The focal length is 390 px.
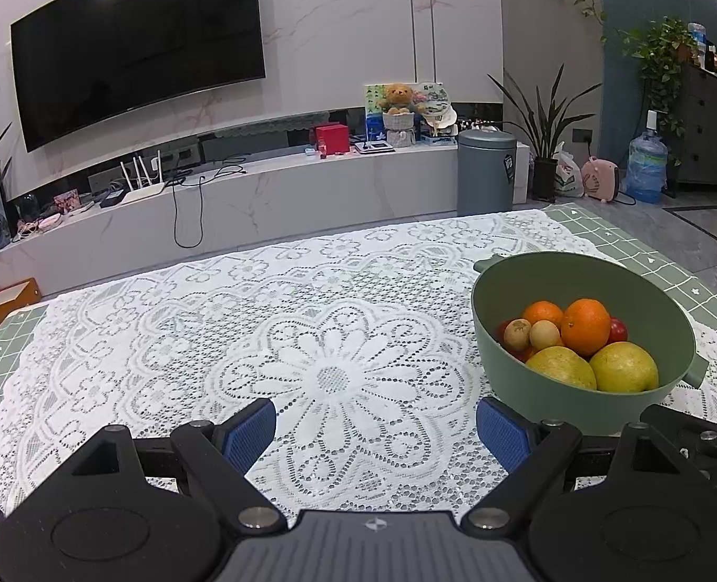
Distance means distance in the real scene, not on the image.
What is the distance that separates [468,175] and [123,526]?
5.464 ft

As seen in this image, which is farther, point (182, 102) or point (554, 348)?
point (182, 102)

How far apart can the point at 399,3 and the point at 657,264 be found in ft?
5.470

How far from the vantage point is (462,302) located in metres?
0.436

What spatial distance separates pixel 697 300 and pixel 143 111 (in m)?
1.977

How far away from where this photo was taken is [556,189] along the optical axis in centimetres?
189.7

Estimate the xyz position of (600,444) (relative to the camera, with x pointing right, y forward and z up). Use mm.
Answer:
(65, 85, -41)

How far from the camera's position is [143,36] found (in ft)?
3.997

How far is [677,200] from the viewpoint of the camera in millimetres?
1932

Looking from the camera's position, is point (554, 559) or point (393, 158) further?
point (393, 158)

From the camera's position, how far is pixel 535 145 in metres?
1.810

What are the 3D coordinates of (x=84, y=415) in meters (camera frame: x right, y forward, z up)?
(-0.288, 0.320, -0.124)

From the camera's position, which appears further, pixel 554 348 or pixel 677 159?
pixel 677 159

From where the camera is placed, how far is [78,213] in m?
1.476

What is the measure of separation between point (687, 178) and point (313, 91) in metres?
2.494

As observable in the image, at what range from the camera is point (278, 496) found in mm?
249

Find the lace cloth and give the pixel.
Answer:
[268, 338]

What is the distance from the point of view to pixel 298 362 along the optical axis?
372 mm
